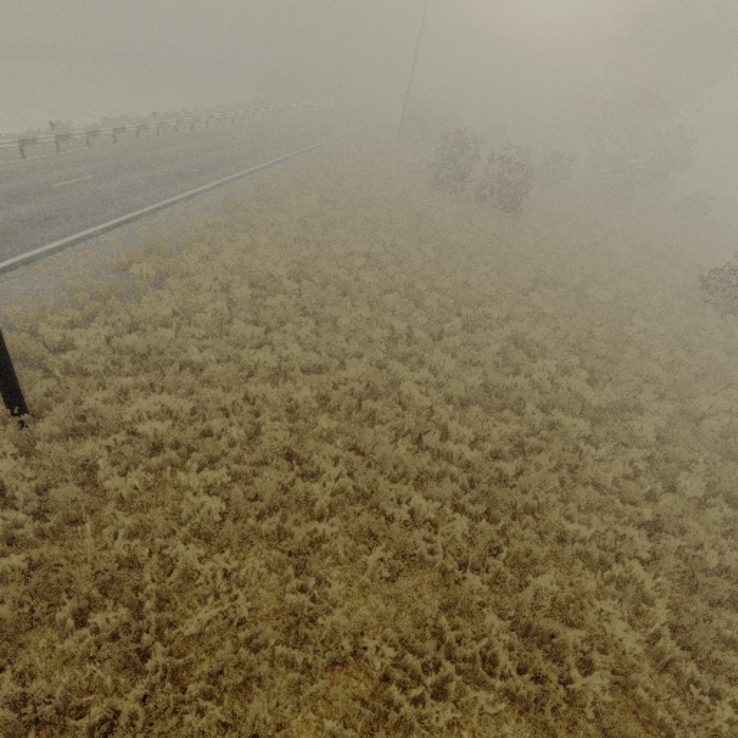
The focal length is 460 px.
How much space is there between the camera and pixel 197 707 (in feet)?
17.5

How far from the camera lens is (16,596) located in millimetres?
5644

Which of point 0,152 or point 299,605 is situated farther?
point 0,152

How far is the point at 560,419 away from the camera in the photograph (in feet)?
35.7

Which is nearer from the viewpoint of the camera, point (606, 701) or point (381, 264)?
point (606, 701)

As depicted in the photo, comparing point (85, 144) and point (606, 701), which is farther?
point (85, 144)

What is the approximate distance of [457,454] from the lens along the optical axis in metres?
9.26

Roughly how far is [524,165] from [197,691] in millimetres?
27775

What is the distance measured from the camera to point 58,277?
508 inches

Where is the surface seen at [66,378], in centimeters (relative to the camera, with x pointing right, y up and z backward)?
(-620, -21, -958)

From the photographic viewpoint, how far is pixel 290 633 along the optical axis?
6.26m

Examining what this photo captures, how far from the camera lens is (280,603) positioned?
658 cm

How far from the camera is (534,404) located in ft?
36.0

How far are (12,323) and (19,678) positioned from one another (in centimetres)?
798

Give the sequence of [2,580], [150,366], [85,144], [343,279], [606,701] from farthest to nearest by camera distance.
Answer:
[85,144] → [343,279] → [150,366] → [2,580] → [606,701]

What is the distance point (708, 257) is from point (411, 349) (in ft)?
79.0

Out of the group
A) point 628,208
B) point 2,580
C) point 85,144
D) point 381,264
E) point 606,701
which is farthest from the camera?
point 628,208

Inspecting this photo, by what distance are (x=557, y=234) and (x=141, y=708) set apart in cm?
2644

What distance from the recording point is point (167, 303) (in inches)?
489

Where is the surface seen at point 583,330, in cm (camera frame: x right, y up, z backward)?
(755, 131, -1602)
